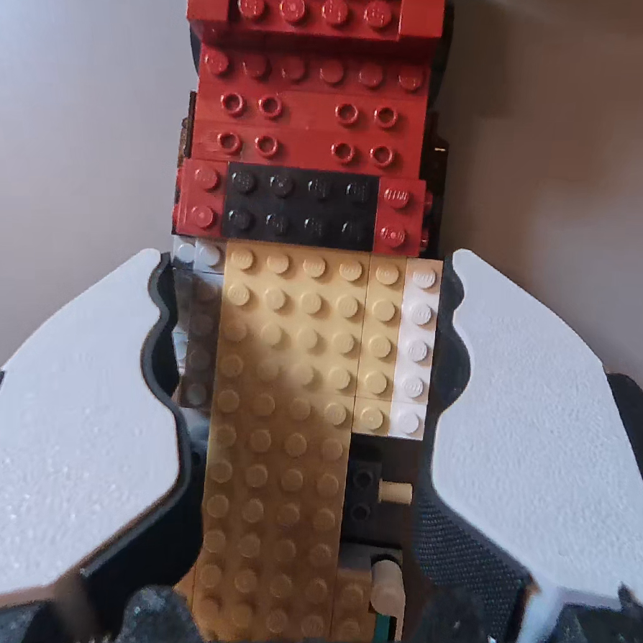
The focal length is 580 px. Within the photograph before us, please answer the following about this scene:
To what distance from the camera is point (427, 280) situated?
12.5cm

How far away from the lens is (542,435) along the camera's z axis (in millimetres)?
81

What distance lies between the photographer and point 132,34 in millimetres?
145

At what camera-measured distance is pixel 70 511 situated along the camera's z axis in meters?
0.070

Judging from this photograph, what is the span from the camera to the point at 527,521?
0.070 metres

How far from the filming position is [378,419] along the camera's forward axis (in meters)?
0.129

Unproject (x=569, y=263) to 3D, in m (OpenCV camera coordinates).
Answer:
(0.062, -0.015, 0.145)

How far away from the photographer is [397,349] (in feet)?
0.422

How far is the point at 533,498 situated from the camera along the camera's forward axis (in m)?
0.073

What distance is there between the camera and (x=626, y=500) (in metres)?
0.073
